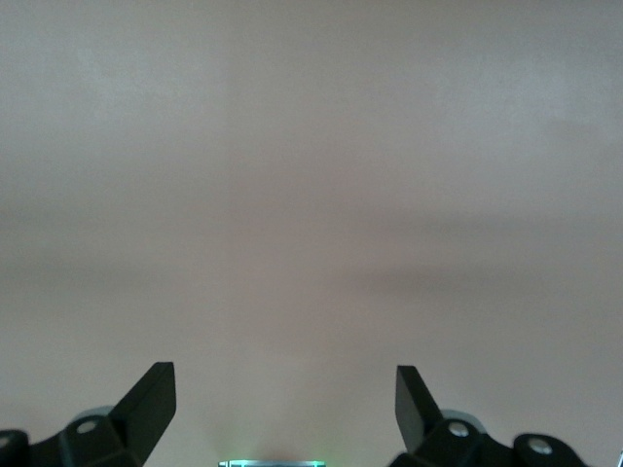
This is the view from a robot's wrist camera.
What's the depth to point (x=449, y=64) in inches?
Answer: 20.6
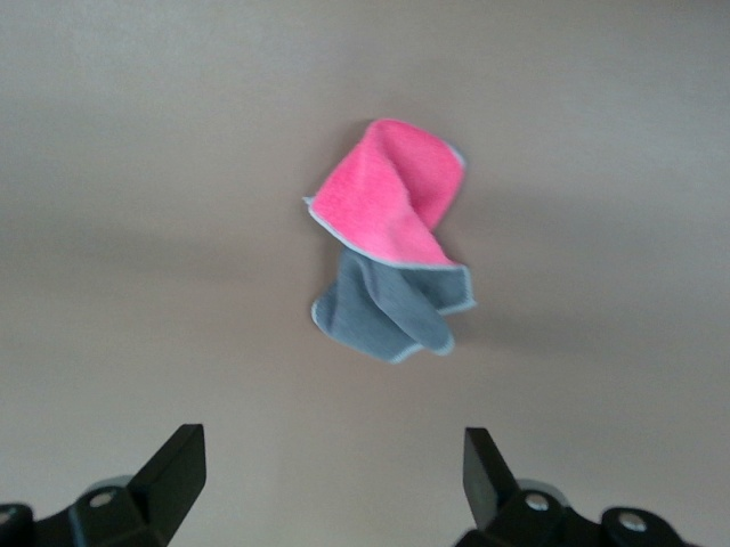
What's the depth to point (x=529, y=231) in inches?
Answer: 14.5
